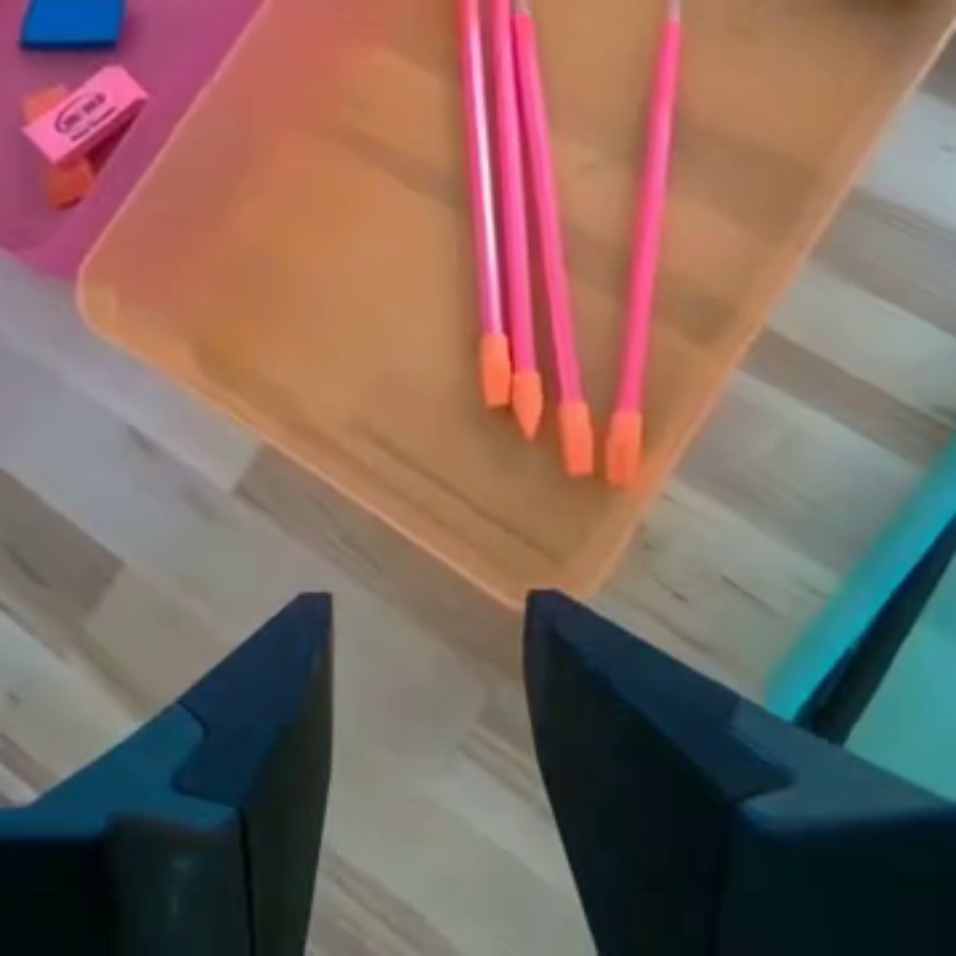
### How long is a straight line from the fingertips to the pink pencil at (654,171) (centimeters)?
The pink pencil at (654,171) lies roughly 25 cm from the fingertips.

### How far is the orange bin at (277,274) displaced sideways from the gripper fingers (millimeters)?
Measured sideways from the fingers, the position of the orange bin at (277,274) is 42 mm to the left.

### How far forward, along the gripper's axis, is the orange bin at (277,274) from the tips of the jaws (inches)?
The approach depth from the fingertips to the orange bin at (277,274) is about 10 in.

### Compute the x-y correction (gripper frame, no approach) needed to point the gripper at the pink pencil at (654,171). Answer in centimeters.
The in-plane displacement from the gripper axis to the pink pencil at (654,171) amounts to 10 cm to the right and 5 cm up.

